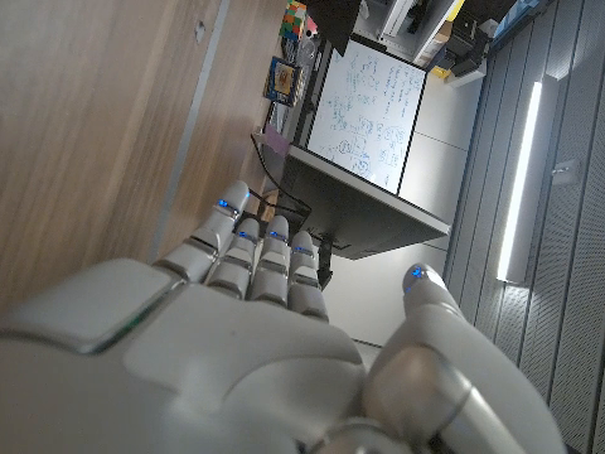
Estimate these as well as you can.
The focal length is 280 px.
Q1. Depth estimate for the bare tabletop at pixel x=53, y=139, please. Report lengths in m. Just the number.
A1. 0.138

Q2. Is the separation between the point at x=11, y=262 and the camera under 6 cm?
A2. no

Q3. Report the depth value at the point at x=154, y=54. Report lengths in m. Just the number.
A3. 0.194

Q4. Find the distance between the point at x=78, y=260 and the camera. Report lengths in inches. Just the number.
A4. 6.9

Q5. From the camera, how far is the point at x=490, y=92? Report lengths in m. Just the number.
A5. 2.390

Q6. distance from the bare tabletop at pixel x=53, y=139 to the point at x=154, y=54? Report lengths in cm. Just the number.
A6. 8.9

